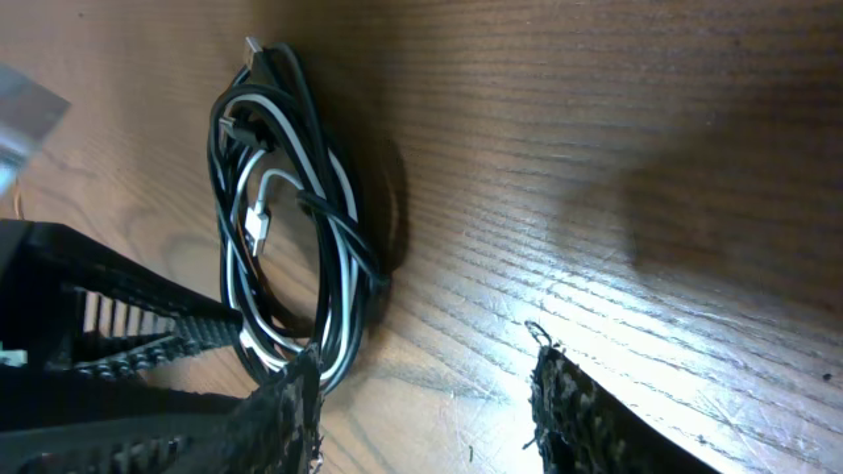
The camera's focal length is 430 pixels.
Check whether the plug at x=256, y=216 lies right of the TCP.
no
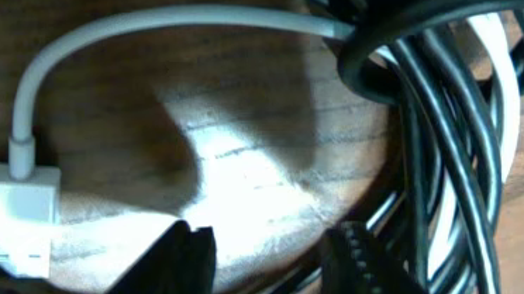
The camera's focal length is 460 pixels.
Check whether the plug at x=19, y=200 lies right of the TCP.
no
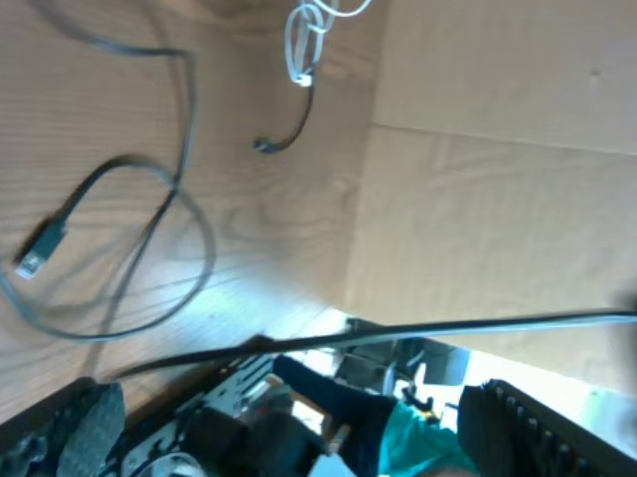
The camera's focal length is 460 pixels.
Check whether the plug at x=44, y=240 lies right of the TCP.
no
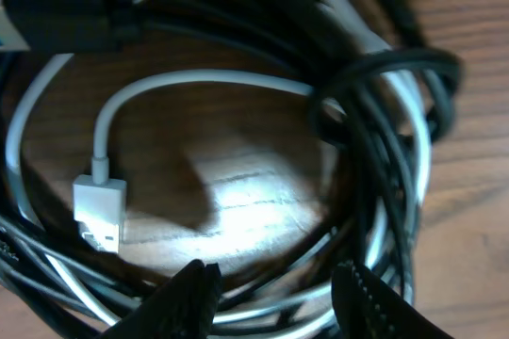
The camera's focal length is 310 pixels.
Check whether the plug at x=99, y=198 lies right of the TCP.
no
